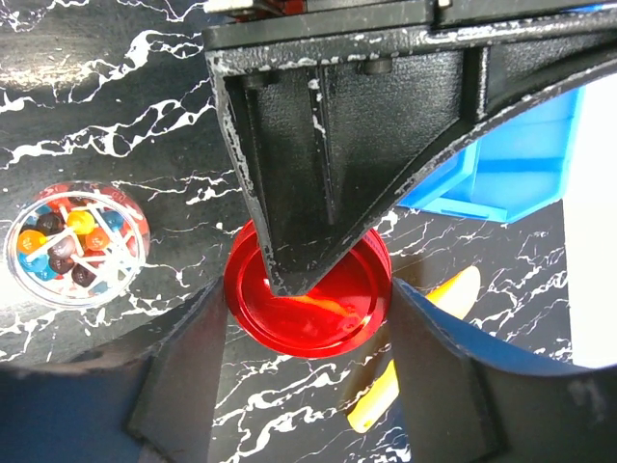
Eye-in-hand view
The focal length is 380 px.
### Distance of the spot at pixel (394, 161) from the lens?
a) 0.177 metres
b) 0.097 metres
b

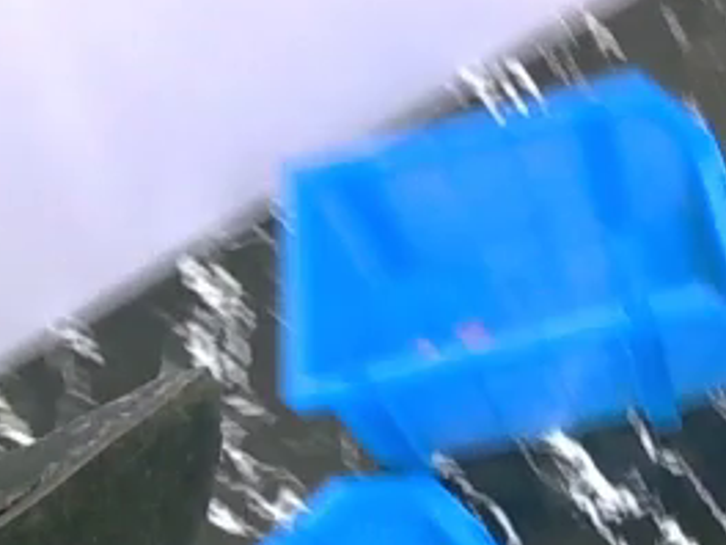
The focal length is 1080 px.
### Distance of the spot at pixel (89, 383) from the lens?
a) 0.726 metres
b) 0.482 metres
a

